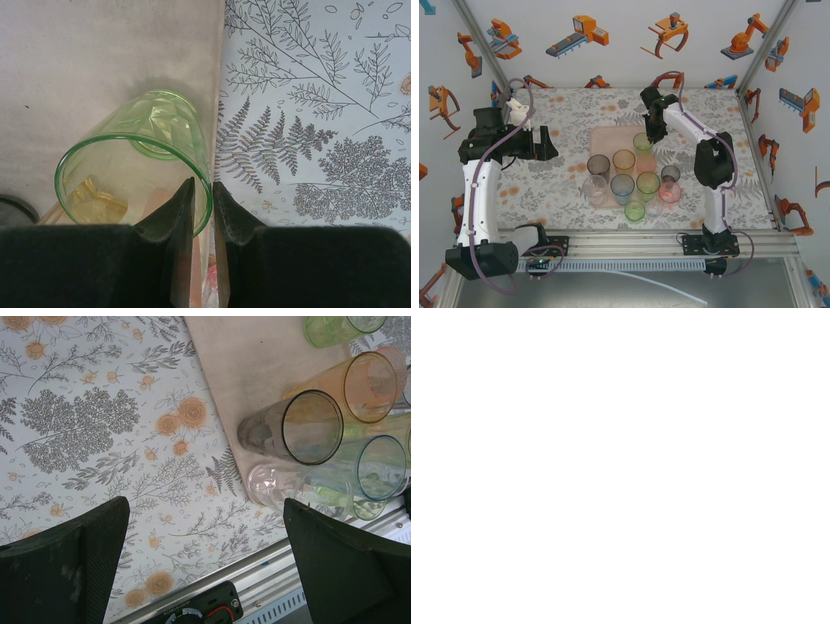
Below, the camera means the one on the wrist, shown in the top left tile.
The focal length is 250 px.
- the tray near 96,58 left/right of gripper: left
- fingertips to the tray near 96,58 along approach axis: 88 mm
